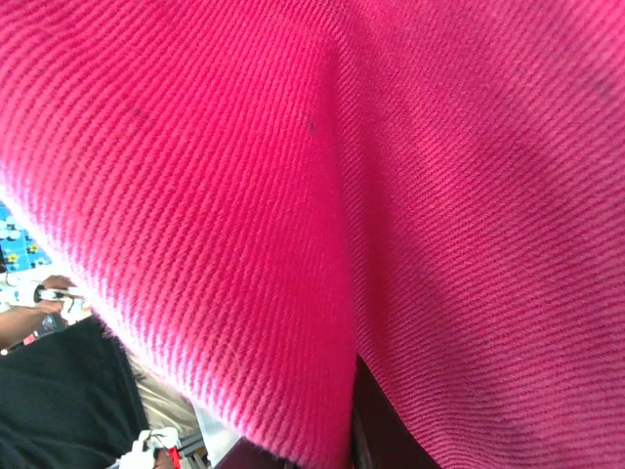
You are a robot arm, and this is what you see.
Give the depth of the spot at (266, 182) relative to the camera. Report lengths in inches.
about 2.6 inches
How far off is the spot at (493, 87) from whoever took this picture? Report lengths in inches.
about 2.9 inches
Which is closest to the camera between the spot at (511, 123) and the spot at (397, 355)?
the spot at (511, 123)
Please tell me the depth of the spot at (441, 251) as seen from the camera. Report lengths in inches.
about 3.3 inches
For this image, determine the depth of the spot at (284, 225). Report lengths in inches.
about 2.7 inches
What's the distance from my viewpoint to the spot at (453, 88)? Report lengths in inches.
about 3.1 inches
